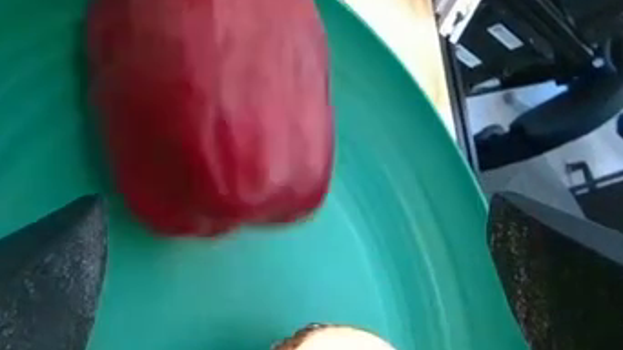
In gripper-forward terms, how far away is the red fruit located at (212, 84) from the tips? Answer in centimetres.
About 3.2 centimetres
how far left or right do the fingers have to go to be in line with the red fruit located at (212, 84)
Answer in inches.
Left by 0.7 inches
